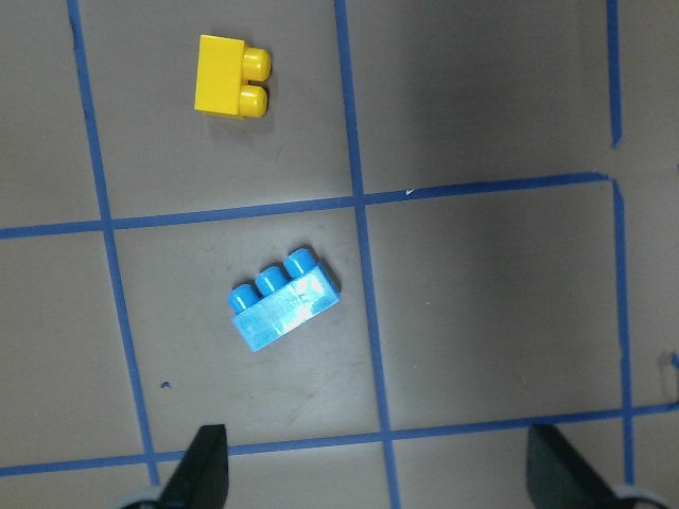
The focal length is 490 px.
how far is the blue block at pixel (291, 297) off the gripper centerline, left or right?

2.4 in left

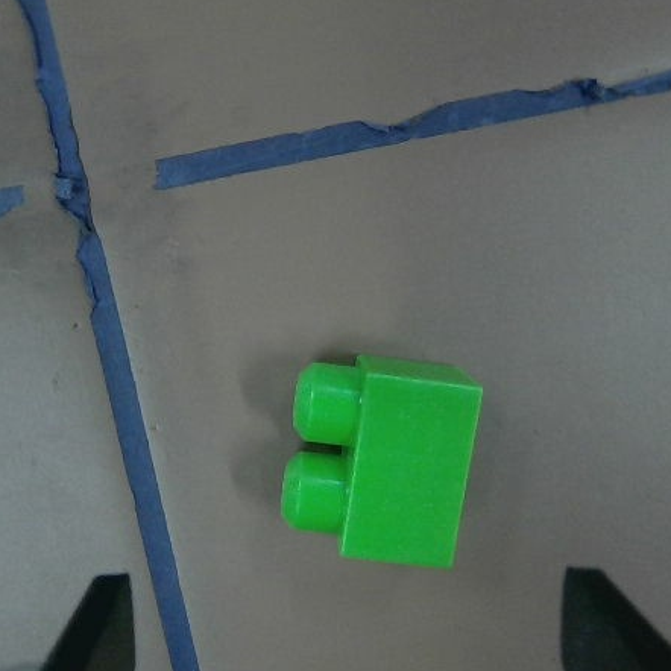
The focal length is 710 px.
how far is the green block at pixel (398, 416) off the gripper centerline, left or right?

0.9 in right

